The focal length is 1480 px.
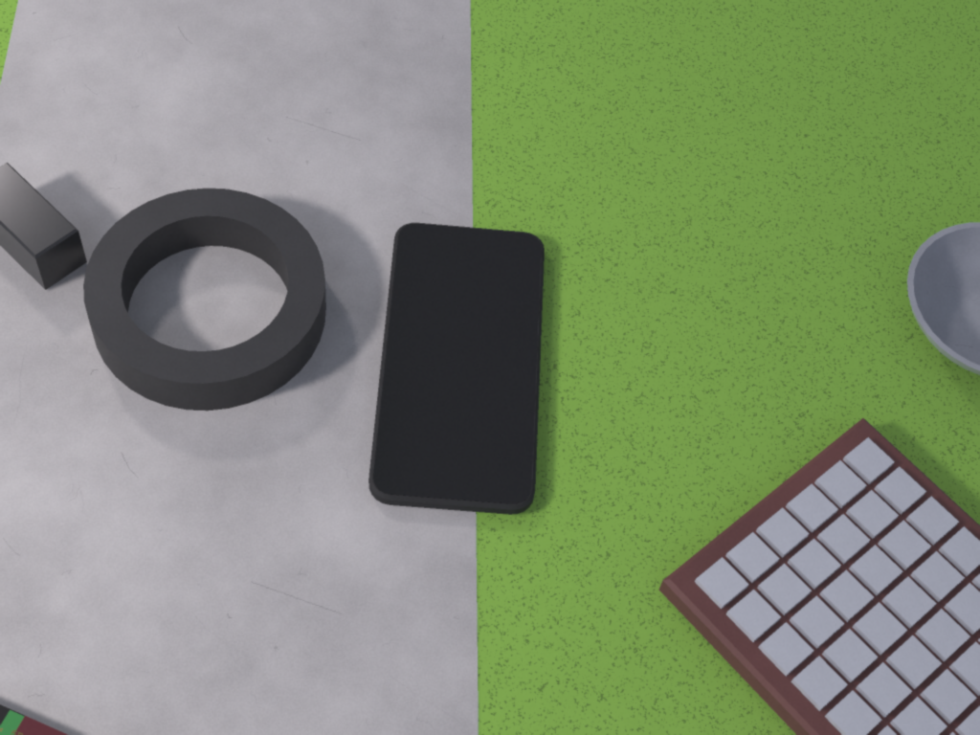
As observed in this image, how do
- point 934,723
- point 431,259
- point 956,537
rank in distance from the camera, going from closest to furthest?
1. point 934,723
2. point 956,537
3. point 431,259

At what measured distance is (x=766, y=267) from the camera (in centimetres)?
73.8

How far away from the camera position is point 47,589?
62.0 cm

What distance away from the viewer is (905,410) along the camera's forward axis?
2.294 feet

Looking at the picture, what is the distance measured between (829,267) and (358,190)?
0.24m

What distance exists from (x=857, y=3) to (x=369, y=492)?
416 mm

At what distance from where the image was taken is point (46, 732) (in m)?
0.58

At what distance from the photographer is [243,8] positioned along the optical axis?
31.68 inches

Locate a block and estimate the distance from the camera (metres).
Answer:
(36,232), 0.683 metres

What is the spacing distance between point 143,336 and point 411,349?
0.399ft

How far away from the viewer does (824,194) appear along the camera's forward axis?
76.6 centimetres

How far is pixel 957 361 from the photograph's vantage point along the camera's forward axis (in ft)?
2.26

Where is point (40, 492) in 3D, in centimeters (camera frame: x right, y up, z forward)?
(-19.6, -5.4, 64.4)

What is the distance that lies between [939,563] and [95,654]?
0.36 meters

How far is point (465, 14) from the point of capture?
814 mm

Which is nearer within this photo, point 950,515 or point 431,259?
point 950,515

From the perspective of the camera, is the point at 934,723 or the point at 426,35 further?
the point at 426,35

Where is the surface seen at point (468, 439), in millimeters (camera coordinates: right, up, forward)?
(-10, -32, 664)
